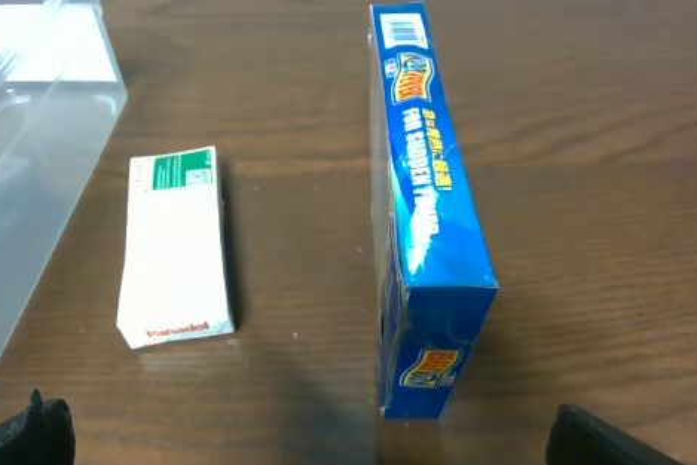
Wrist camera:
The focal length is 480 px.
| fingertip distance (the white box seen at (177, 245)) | 0.17 metres. |
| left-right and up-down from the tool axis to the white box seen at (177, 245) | 0.07 metres to the left; 0.02 metres down. |
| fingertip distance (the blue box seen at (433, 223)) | 0.07 metres. |
